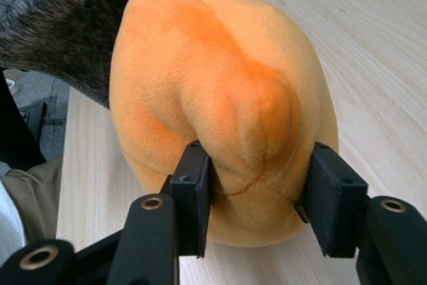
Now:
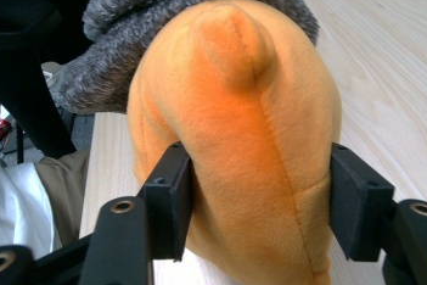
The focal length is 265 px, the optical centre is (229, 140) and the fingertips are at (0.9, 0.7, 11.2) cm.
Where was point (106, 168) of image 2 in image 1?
[80, 177]
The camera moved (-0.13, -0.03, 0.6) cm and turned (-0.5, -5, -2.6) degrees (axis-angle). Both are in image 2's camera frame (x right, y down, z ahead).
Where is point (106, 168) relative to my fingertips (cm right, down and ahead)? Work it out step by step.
Same point in image 1: (80, 177)
Lens distortion: small
With the camera's turn undone = (80, 177) rotated by (0.5, 5, 2.6) degrees = (108, 167)
Disparity in x = 108 − 106 = 2 px, too small to triangulate
Depth ≈ 21.9 cm
Right of the camera ≈ -10.3 cm
Down from the camera ≈ 2.4 cm
From the fingertips = (right, down, depth) − fingertips = (-10.3, 2.4, 21.9) − (0.9, 0.7, 11.2) = (-11.2, 1.7, 10.7) cm
Would closing now pinch that exact spot? no
